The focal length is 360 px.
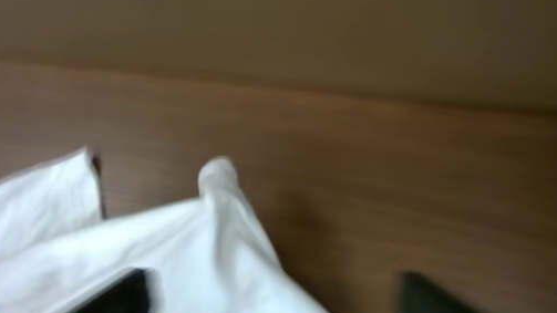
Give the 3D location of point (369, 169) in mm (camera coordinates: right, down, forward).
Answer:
(86, 12, 339)

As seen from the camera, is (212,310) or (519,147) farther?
(519,147)

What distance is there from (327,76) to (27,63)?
33.8cm

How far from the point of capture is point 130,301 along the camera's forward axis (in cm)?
7.7

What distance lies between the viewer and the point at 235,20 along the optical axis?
28.7 centimetres

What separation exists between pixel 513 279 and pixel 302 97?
0.808 feet

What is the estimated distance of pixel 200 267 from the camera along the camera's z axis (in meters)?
0.316

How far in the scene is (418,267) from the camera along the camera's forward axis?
0.306 metres

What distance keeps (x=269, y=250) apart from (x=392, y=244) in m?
0.108

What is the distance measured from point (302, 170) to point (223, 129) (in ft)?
0.297

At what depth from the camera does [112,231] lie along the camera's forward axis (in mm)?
330

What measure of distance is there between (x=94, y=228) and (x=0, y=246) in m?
0.090

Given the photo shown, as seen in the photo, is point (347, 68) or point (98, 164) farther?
point (98, 164)

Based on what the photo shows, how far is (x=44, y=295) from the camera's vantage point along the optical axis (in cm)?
31.3

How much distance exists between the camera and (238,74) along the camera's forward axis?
36.7 centimetres

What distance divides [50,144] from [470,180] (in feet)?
1.360

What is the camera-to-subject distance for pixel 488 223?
1.037ft

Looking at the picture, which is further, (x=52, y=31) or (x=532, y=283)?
(x=52, y=31)

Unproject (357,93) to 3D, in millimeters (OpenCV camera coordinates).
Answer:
(80, -65, 367)

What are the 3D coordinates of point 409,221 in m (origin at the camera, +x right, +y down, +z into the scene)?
(0.116, 0.058, 0.320)

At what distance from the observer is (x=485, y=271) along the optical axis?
303 mm
